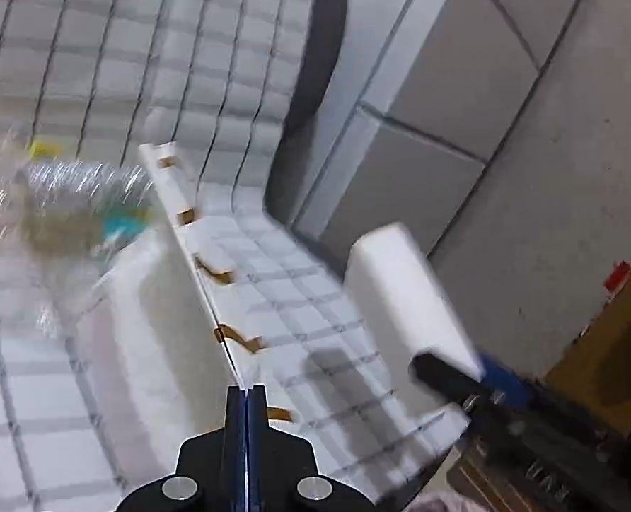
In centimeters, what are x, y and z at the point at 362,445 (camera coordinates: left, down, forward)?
(-3.6, 13.0, 28.4)

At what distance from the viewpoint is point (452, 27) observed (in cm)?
54.0

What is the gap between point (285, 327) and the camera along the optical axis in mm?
356

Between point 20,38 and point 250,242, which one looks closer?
point 20,38

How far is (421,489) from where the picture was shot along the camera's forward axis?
297 millimetres

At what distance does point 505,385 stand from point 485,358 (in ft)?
0.062

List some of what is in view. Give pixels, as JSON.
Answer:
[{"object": "crushed clear plastic bottle", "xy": [76, 206]}]

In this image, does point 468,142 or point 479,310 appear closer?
point 468,142

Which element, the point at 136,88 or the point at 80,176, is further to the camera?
the point at 136,88

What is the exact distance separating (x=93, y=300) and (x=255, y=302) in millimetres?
140

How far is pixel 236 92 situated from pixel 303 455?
41.4cm

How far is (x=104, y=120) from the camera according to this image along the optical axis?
35.3 centimetres

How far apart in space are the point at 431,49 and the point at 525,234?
0.616m

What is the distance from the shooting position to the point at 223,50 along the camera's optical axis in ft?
1.319

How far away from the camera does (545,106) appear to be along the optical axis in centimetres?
92.4

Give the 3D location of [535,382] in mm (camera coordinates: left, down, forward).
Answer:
(-131, 69, 224)

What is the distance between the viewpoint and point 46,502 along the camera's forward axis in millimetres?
144

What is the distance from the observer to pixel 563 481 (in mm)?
125
